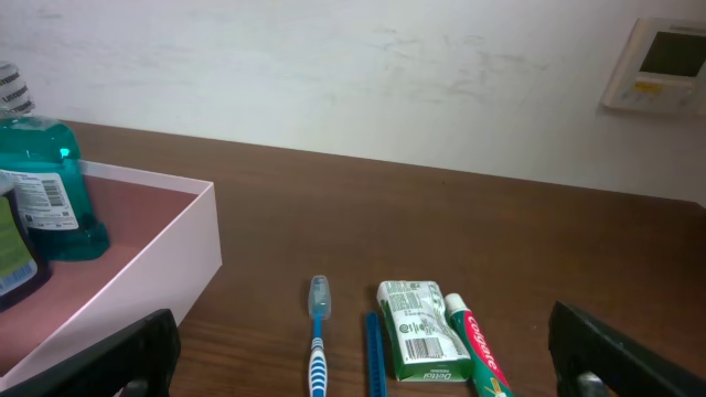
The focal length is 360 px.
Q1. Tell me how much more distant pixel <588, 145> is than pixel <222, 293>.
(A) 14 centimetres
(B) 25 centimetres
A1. B

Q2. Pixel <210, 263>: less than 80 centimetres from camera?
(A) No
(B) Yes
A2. B

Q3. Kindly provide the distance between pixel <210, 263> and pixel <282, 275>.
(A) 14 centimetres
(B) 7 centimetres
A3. B

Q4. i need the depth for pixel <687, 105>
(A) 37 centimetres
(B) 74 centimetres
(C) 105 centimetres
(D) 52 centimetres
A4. D

